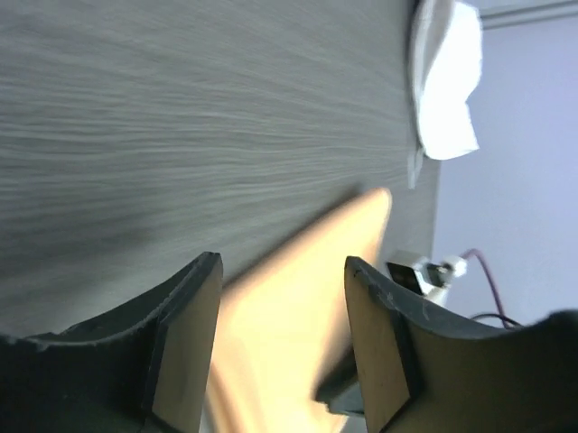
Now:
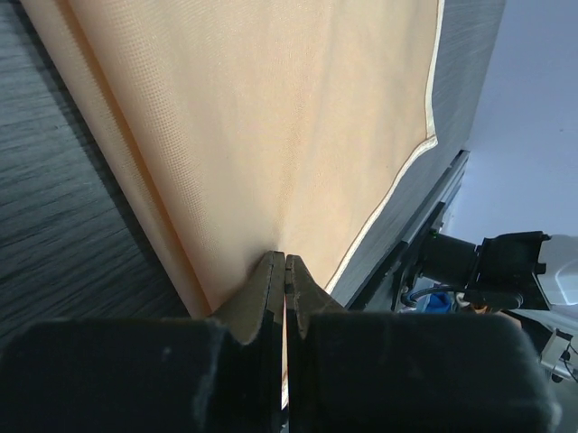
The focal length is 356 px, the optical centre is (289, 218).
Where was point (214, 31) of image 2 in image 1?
out of view
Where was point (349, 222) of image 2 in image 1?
out of view
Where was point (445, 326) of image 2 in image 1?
on the gripper
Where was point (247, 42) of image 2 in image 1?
out of view
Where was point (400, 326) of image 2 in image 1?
on the gripper
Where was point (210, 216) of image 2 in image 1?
out of view
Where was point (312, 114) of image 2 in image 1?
out of view
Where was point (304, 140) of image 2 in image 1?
out of view
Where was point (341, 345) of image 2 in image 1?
on the gripper
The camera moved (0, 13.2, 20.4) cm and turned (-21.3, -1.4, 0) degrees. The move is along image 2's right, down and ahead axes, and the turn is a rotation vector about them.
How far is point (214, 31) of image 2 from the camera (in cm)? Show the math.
In image 1: out of view, so can't triangulate
Estimated depth: about 9.2 cm
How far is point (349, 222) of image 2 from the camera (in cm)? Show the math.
In image 1: out of view, so can't triangulate
Estimated depth: about 22.6 cm
